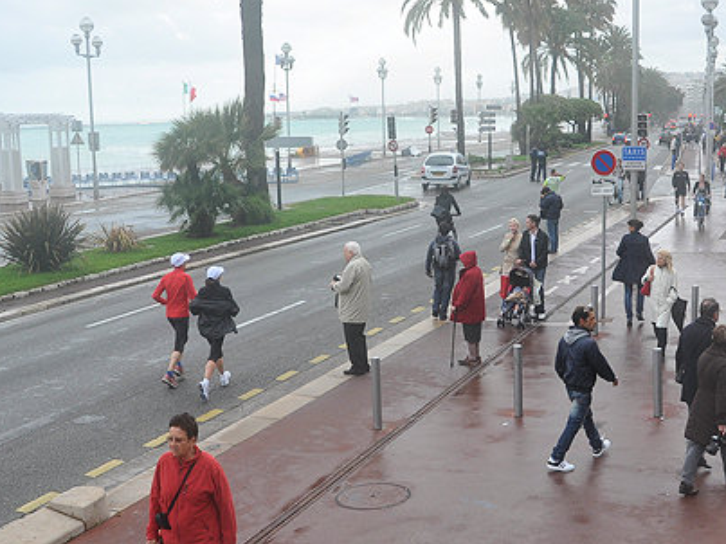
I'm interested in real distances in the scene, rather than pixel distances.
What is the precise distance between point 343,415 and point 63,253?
14393 mm

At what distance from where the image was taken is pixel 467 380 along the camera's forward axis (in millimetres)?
14267

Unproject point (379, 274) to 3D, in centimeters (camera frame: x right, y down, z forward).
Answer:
(40, 7, 2451)

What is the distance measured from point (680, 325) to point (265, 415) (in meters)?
5.37

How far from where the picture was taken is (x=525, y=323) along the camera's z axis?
57.8 ft

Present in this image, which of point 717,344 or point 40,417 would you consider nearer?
point 717,344

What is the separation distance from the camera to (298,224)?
112 ft

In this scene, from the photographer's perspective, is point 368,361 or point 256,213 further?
point 256,213

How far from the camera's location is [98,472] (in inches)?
443

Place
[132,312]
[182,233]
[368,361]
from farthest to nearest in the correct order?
[182,233] > [132,312] > [368,361]

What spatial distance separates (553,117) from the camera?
68.5 meters

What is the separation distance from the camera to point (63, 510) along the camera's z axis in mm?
9644

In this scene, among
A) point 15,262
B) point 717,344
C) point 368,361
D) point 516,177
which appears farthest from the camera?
point 516,177

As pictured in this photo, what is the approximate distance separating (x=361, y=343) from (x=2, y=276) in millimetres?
13084

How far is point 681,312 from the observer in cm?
1308

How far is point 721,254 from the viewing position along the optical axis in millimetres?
25767

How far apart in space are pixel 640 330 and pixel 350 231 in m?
18.2

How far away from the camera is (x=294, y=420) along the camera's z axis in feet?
41.6

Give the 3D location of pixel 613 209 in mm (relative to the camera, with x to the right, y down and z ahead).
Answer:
(9474, -2357, 38440)

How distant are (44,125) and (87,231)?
21013 mm

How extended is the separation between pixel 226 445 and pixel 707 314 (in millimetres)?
5500

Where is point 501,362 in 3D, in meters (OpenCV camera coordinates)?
(2.07, 1.36, 15.25)

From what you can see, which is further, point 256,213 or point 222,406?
point 256,213
